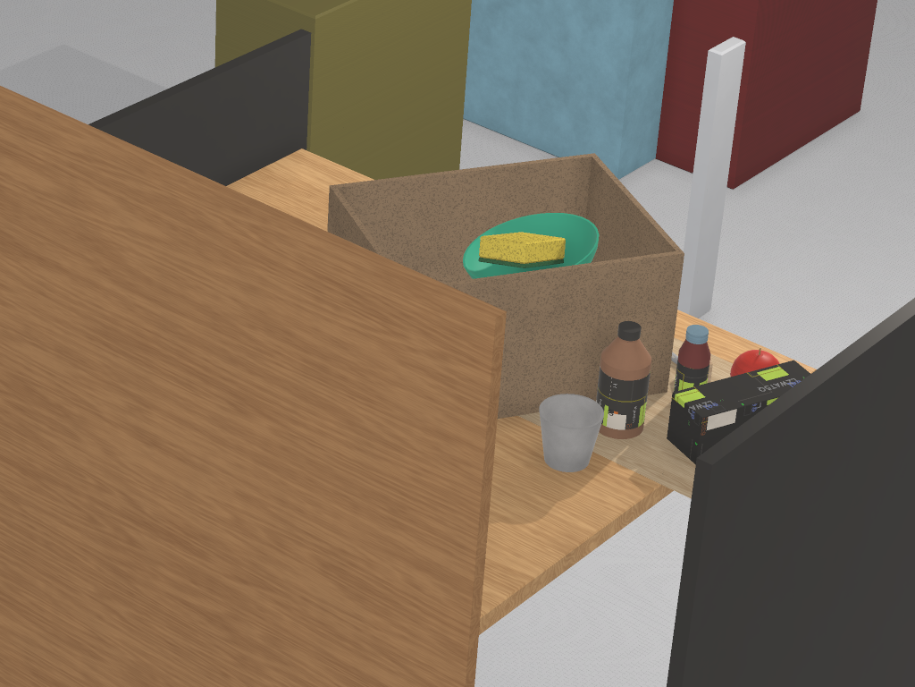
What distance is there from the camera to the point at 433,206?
374.2cm

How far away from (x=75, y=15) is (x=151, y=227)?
322.3cm

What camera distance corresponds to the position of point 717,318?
5350 millimetres

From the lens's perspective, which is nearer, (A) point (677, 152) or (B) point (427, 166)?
(B) point (427, 166)

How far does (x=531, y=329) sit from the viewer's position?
354.3 cm

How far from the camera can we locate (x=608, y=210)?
376.7 cm

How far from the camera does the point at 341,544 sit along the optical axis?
3274mm

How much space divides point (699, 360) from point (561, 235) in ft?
0.94

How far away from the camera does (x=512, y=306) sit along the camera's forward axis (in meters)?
3.51

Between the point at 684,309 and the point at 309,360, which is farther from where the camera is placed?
the point at 684,309

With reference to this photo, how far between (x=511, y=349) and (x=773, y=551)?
605 millimetres

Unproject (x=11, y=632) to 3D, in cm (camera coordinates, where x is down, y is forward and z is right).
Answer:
(41.2, 379.8, -63.5)

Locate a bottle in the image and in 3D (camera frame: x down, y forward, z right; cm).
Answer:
(692, 359), at (2.1, 360.1, 31.8)

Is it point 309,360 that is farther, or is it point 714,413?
point 714,413

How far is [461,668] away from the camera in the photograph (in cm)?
322.3

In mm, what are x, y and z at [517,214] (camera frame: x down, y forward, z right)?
(-184, 3802, 86)

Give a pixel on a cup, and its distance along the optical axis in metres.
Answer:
(569,430), 3.452 metres

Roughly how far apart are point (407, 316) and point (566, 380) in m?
0.60

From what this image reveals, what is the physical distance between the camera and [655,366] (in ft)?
11.99
